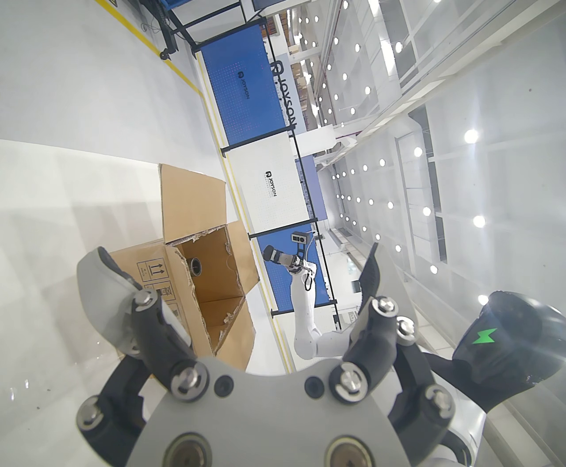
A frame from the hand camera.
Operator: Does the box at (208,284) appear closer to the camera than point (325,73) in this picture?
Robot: Yep.
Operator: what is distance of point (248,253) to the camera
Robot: 0.7 meters.
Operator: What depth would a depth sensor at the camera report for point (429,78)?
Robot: 3.8 meters.
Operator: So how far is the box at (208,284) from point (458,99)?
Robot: 5.6 meters.
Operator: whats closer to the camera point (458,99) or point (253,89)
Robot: Point (253,89).
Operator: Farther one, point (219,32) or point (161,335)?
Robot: Point (219,32).
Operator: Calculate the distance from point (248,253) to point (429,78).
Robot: 5.4 meters.
